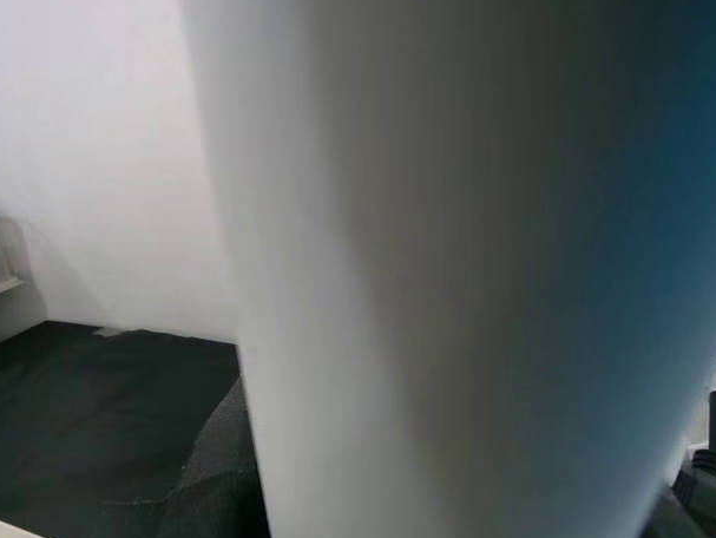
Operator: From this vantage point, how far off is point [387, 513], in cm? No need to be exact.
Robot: 7
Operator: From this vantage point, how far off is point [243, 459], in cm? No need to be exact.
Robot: 7
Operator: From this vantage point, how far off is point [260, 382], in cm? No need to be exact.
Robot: 8
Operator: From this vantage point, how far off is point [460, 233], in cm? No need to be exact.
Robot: 7
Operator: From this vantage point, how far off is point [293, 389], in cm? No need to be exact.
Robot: 7
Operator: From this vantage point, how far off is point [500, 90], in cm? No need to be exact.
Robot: 7
